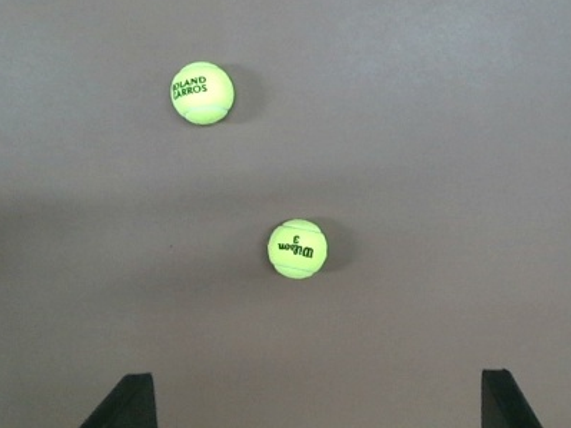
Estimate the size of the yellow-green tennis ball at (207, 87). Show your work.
True span ≈ 6.7 cm
Endpoints: (181, 115), (224, 71)
Span in the image = √((224 - 181)² + (115 - 71)²) = 62 px
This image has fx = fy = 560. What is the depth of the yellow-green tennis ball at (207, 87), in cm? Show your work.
Depth = focal length × true span / span in the image = 560 × 6.7 / 62 = 60.5 cm
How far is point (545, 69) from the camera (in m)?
0.645
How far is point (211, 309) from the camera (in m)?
0.693
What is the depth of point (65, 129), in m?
0.659
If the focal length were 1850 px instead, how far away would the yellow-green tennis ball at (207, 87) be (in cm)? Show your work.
Depth = focal length × true span / span in the image = 1850 × 6.7 / 62 = 199.9 cm
